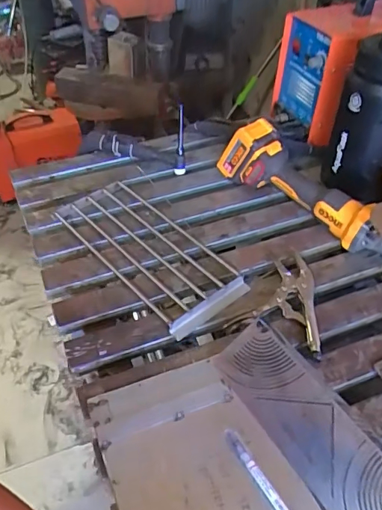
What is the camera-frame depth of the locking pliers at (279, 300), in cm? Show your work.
Edges: (276, 260), (318, 358)
Physical size parallel to the image plane ≈ 15.9 cm
Apparent size = √((318 − 276)² + (358 − 260)²) = 107 px
Focal length ≈ 470 px
Depth = focal length × physical size ÷ apparent size = 470 × 15.9 ÷ 107 = 69.8 cm
